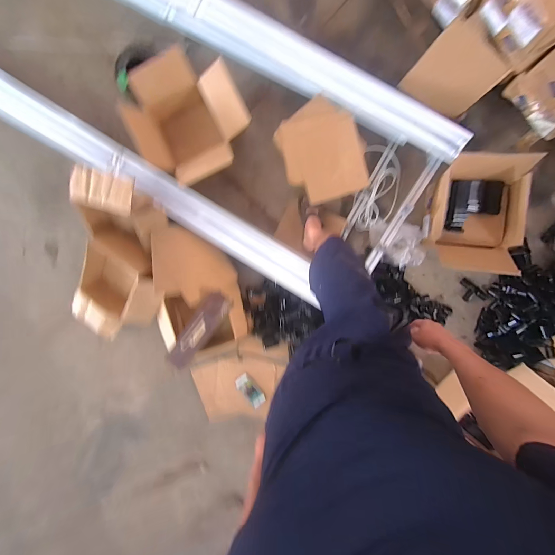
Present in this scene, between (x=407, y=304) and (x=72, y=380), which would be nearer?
(x=407, y=304)

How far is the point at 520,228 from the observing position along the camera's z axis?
41.12 inches

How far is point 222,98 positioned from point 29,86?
3.073 ft

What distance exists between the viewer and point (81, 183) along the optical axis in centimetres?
108.7

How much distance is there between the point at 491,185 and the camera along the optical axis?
1157 mm

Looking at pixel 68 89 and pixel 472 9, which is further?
pixel 68 89

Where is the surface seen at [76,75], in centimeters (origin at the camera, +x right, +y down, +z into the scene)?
(-102.7, -102.9, 141.6)

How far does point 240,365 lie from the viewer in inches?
56.13

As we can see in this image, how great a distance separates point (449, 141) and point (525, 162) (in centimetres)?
30.0

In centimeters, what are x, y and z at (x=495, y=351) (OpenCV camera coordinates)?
(97.5, 33.3, 124.1)

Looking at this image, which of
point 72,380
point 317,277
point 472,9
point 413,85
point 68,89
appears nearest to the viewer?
point 317,277

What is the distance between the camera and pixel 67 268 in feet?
5.128

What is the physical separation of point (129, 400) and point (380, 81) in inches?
79.64

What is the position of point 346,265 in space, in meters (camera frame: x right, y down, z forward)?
(0.176, -0.030, 0.706)

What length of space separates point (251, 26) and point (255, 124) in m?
0.410

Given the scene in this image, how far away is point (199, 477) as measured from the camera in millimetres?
1563

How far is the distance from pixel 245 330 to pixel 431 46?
1.434 m

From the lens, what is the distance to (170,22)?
4.348ft

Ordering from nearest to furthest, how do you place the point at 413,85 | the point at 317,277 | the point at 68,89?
the point at 317,277, the point at 413,85, the point at 68,89

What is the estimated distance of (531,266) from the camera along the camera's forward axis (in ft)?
3.935

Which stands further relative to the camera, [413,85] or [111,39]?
[111,39]

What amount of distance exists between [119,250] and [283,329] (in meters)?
0.882

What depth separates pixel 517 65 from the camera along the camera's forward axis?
99.9 centimetres
